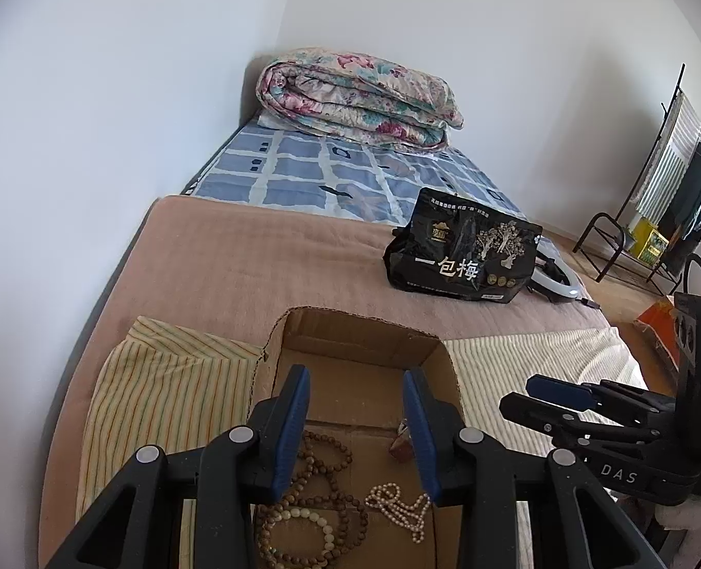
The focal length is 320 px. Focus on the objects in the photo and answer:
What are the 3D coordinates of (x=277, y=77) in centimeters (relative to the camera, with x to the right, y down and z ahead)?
(-23.4, -66.6, 84.6)

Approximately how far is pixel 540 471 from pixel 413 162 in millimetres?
1117

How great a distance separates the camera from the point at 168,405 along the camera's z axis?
23.9 centimetres

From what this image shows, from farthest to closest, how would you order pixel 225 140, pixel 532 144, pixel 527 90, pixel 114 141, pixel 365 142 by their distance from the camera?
pixel 532 144 > pixel 527 90 > pixel 365 142 > pixel 225 140 > pixel 114 141

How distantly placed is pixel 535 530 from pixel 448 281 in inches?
16.66

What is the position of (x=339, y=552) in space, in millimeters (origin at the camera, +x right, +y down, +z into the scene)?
(-10, 206, 180)

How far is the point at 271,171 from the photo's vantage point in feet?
2.334

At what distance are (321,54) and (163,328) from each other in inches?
38.49

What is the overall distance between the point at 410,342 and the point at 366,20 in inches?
59.17

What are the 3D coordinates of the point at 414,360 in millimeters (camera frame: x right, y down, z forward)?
(70, 83, 334)

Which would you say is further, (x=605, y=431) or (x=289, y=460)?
(x=605, y=431)

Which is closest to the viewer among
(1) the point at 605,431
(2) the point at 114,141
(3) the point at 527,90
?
(1) the point at 605,431

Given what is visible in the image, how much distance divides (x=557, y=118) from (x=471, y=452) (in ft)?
6.897

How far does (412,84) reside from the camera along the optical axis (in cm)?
91.3

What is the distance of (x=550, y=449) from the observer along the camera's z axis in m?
0.297

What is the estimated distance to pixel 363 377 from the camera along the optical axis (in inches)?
12.69

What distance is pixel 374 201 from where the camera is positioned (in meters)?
0.691

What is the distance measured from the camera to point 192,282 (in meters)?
0.364

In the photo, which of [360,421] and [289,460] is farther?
[360,421]

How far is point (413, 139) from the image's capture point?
1.073 metres

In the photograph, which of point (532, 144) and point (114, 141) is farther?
point (532, 144)

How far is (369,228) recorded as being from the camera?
1.838 feet

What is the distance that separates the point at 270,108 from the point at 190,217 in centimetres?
67.8
